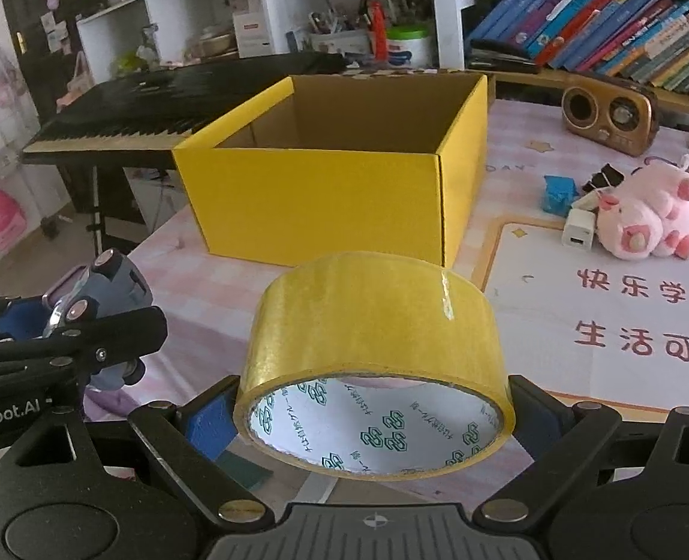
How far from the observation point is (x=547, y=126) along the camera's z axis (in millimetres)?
571

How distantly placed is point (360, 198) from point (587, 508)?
282 millimetres

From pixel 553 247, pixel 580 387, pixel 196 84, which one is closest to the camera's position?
pixel 580 387

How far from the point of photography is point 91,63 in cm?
118.2

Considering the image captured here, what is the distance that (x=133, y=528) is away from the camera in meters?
0.05

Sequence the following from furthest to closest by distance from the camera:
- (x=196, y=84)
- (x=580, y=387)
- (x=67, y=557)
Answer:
(x=196, y=84), (x=580, y=387), (x=67, y=557)

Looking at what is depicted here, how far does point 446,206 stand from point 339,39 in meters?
0.74

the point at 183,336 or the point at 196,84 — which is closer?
the point at 183,336

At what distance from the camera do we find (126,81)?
106.1 centimetres

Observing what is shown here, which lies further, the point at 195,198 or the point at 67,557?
the point at 195,198

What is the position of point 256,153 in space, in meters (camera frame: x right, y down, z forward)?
(-0.068, -0.096, 0.329)

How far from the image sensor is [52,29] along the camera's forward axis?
1497mm

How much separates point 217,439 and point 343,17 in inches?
37.59

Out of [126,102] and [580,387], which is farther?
[126,102]

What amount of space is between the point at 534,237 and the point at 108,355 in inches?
14.09

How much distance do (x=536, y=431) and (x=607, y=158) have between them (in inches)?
20.33

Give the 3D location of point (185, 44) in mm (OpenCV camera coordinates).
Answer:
(-462, -666, 1093)

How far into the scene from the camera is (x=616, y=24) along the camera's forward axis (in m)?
0.56

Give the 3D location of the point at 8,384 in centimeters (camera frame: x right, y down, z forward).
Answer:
(-8.6, 2.6, 8.8)

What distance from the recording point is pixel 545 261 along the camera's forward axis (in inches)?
14.00

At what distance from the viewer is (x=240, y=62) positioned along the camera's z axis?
2.891ft

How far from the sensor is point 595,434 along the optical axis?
0.07 m

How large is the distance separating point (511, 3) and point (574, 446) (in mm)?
803
